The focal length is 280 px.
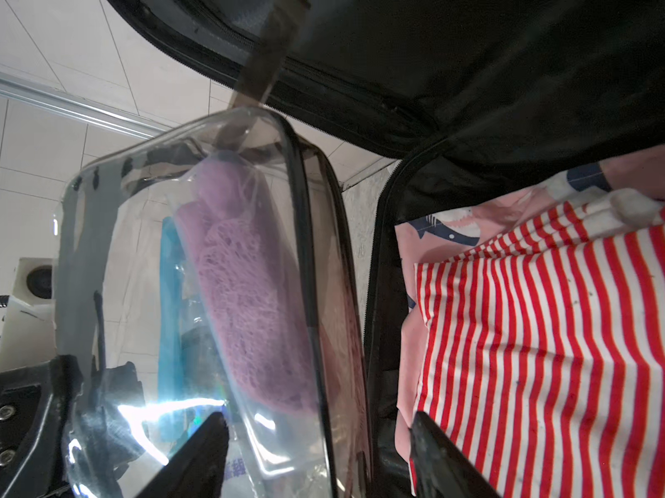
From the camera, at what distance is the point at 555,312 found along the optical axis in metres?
0.191

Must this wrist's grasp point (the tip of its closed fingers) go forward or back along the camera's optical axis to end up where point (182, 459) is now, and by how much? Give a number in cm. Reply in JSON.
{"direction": "back", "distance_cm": 2.7}

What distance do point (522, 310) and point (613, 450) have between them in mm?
81

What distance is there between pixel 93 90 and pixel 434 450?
2.439 feet

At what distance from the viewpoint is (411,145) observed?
0.328m

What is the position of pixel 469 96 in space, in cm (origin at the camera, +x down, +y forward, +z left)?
(-11.7, 24.8, -11.2)

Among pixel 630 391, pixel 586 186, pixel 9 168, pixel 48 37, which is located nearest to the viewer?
pixel 630 391

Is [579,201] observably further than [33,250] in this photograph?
No

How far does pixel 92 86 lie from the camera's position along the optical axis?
0.512m

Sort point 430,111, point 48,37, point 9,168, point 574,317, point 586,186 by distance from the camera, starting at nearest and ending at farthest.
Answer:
point 574,317
point 586,186
point 430,111
point 48,37
point 9,168

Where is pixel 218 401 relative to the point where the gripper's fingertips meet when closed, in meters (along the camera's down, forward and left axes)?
(-0.001, 0.011, 0.036)

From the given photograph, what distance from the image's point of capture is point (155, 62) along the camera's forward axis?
43.8 centimetres

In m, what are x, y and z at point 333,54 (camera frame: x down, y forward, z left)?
(-0.154, 0.249, 0.000)

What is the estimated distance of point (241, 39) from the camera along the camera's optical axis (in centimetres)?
25.3

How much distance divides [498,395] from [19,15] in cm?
71.2

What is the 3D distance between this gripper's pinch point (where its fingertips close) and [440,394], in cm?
18.0

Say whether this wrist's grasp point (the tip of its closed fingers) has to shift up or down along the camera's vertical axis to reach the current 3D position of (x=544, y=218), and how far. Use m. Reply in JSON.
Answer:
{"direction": "up", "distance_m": 0.075}

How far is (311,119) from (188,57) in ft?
0.410

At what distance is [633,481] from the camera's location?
144 millimetres

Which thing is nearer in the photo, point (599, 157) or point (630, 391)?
point (630, 391)

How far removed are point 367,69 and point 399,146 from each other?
0.312 ft

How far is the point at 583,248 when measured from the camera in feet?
0.566

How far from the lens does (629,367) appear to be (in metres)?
0.159

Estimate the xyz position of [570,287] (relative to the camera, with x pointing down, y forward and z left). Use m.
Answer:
(0.023, 0.182, -0.145)

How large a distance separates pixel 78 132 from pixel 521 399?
2.752 feet

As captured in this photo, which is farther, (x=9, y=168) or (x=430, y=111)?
(x=9, y=168)

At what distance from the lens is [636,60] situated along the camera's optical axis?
0.565 ft
